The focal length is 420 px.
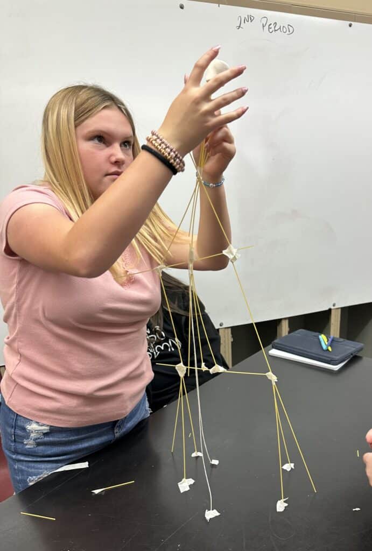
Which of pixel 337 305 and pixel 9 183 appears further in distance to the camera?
pixel 337 305

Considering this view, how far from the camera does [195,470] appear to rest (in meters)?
0.71

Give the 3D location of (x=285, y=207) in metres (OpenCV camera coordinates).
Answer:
(0.43, -0.29, 1.82)

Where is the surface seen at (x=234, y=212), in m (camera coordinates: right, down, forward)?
(0.20, -0.26, 1.74)

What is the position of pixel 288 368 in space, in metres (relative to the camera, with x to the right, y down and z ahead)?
(0.26, 0.23, 1.07)

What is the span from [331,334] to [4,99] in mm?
1726

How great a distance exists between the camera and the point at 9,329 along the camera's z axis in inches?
31.9

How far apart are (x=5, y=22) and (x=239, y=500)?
1.47 metres

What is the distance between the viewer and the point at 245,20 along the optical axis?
1601mm

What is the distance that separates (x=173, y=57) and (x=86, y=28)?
0.31 m

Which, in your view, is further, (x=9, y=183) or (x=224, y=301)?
(x=224, y=301)

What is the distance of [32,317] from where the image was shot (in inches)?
29.1

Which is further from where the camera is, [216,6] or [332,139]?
[332,139]

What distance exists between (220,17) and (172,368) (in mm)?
1283

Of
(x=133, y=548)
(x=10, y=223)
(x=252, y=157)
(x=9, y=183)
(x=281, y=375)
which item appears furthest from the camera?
(x=252, y=157)

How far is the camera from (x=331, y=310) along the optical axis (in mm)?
2037

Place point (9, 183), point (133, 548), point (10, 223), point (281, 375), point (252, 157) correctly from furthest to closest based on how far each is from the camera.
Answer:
1. point (252, 157)
2. point (9, 183)
3. point (281, 375)
4. point (10, 223)
5. point (133, 548)

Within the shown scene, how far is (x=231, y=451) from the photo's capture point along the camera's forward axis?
2.46 feet

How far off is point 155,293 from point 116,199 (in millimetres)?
348

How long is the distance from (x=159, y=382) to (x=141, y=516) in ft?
2.50

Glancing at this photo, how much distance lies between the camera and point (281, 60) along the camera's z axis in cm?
168

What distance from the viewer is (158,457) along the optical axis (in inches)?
29.3

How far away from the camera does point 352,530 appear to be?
0.56 metres
